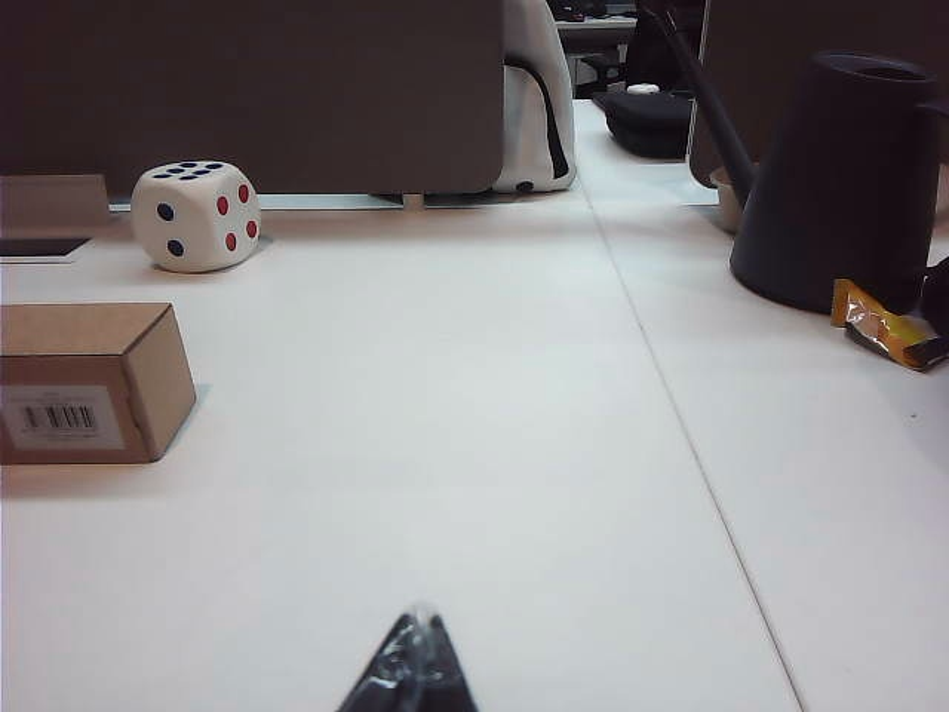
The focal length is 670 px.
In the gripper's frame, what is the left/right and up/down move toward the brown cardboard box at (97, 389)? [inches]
Left by 7.6 inches, then down by 4.5 inches.
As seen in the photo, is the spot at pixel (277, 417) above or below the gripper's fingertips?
Above.
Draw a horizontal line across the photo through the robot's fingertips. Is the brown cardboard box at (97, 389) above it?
Yes.
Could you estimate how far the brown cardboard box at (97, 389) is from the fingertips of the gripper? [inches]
Approx. 12.4 inches.
